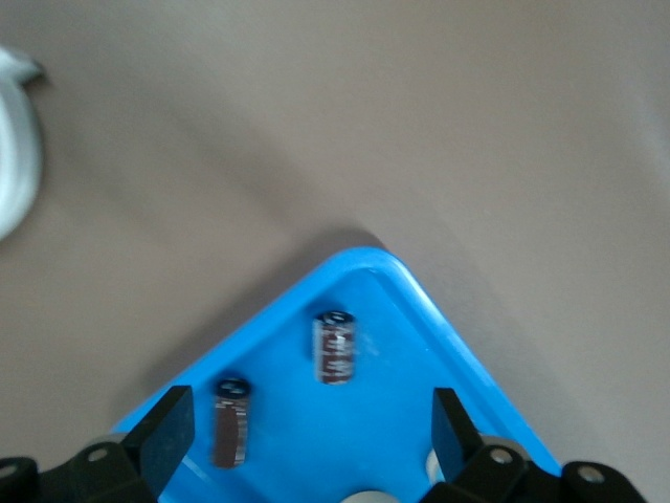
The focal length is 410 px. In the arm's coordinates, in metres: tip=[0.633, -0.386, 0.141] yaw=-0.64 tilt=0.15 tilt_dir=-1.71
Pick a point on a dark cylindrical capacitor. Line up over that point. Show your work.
Dark cylindrical capacitor: at (333, 327)
Where the gripper would land: (310, 298)
Error right in the picture ≈ 0.016 m
Error up in the picture ≈ -0.011 m
Picture right, in the arm's axes = (cos(yaw), sin(yaw)) = (cos(-0.64), sin(-0.64)) = (0.802, -0.597)
Picture up, in the arm's axes = (-sin(yaw), cos(yaw)) = (0.597, 0.802)
Move = error right * picture right + error up * picture up = 0.016 * (0.802, -0.597) + (-0.011) * (0.597, 0.802) = (0.006, -0.018) m
New position = tip + move = (0.633, -0.386) + (0.006, -0.018) = (0.639, -0.404) m
Distance to move = sqrt(0.006^2 + (-0.018)^2) = 0.019 m
Lined up before the move (within 0.02 m)? 0.019 < 0.02, so yes
